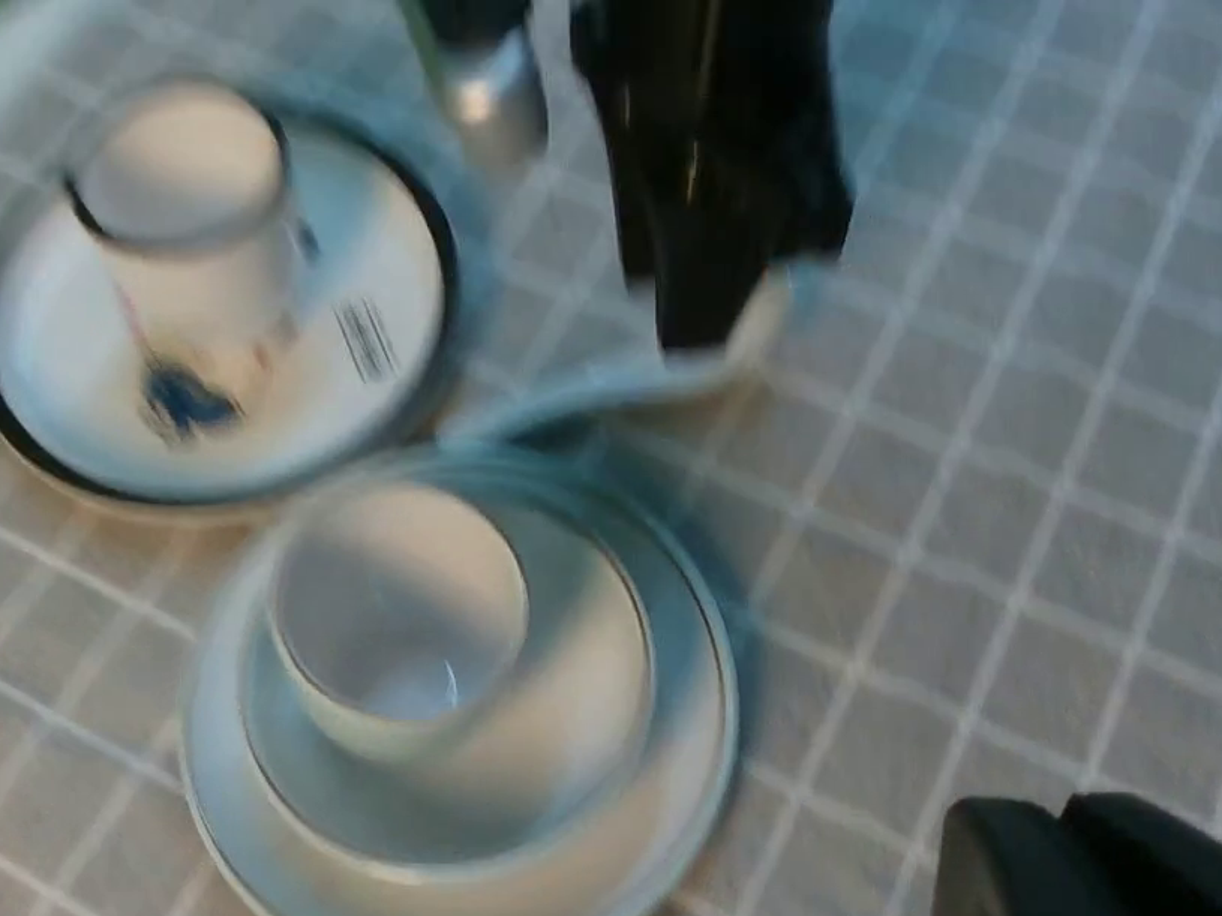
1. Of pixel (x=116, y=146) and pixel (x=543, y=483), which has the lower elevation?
pixel (x=543, y=483)
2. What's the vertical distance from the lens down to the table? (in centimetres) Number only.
42.7
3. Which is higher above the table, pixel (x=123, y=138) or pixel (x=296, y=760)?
pixel (x=123, y=138)
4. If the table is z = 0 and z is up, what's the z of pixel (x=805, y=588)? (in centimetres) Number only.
0.0
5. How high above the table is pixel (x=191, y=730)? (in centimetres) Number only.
1.7
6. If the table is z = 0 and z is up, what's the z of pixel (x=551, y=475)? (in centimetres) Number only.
1.8
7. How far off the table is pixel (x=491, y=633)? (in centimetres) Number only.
7.3
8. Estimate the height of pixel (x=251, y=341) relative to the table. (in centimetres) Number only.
1.8
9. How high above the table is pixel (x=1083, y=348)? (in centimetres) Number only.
0.0
